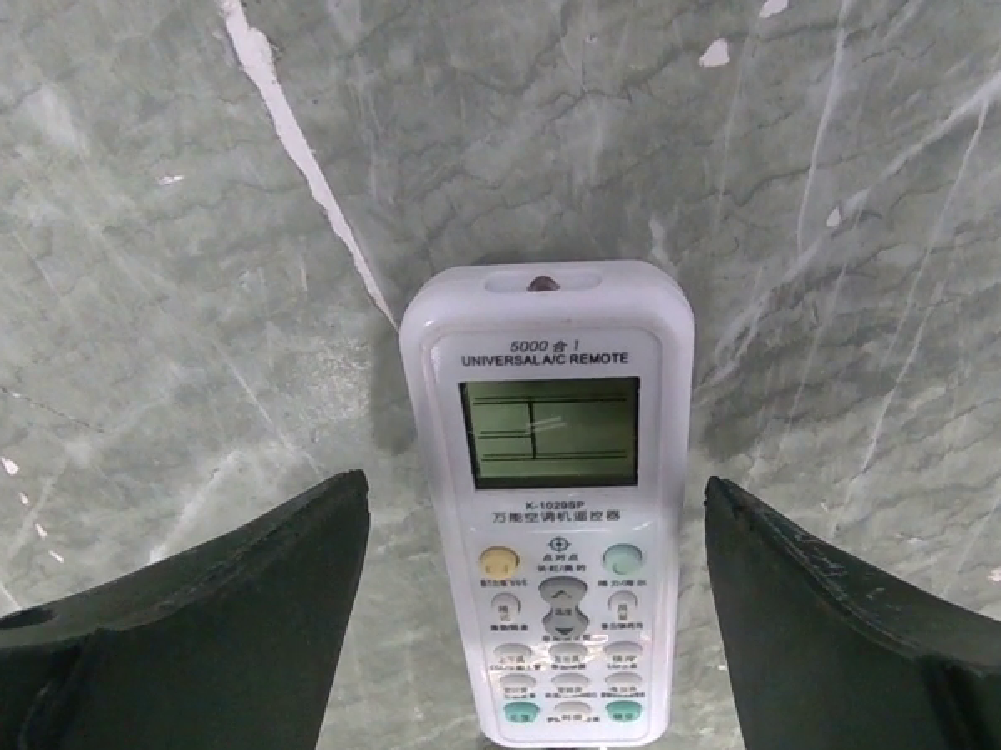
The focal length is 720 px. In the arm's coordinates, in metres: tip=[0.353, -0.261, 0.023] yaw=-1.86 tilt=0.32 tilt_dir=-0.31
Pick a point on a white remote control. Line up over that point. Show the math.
White remote control: pixel (547, 346)
Going straight down, the gripper lands at: (533, 489)
Gap right in the image ~ 0.003 m
Gap up in the image ~ 0.039 m
Image right, in the arm's axes = (cos(yaw), sin(yaw)) = (cos(-1.86), sin(-1.86)) = (-0.285, -0.958)
Image up, in the arm's axes = (-sin(yaw), cos(yaw)) = (0.958, -0.285)
Move = gap right * image right + gap up * image up = 0.003 * (-0.285, -0.958) + 0.039 * (0.958, -0.285) = (0.037, -0.014) m
Goal = tip + move = (0.353, -0.261) + (0.037, -0.014) = (0.390, -0.275) m
Distance to move = sqrt(0.037**2 + (-0.014)**2) = 0.040 m
Lined up before the move (within 0.02 m)? 0.040 >= 0.02, so no
